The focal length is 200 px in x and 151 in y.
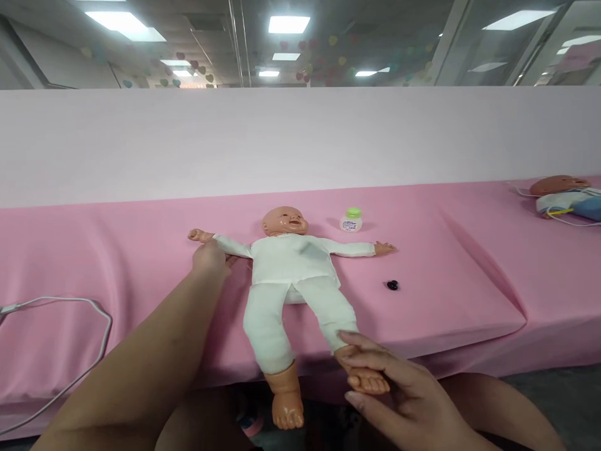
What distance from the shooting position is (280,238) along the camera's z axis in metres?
0.464

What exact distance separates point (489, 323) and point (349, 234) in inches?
13.35

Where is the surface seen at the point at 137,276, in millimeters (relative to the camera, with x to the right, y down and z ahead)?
(-374, 154, 427)

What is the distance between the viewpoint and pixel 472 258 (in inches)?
20.57

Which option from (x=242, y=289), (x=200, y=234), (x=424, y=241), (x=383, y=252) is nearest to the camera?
(x=242, y=289)

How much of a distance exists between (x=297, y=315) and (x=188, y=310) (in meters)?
0.179

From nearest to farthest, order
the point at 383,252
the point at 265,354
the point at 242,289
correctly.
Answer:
1. the point at 265,354
2. the point at 242,289
3. the point at 383,252

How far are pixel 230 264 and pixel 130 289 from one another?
21.1 cm

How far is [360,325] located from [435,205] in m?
0.672

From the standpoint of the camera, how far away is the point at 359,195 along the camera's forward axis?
0.895 m

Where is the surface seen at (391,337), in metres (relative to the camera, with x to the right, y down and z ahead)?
(0.149, 0.246, 0.344)

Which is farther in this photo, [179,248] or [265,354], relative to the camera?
[179,248]

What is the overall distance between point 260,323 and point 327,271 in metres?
0.166

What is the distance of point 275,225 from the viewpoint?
480 millimetres

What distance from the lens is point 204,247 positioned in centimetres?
39.1

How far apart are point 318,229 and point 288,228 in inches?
6.50

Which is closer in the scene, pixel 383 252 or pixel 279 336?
pixel 279 336

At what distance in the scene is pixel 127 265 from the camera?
45.7 cm

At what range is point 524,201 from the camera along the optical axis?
36.28 inches

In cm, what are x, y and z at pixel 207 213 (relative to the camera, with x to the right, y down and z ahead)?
(-35.0, -5.9, 72.1)

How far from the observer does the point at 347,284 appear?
1.391 ft

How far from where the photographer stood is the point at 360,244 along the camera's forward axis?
1.606 feet

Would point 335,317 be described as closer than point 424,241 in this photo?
Yes
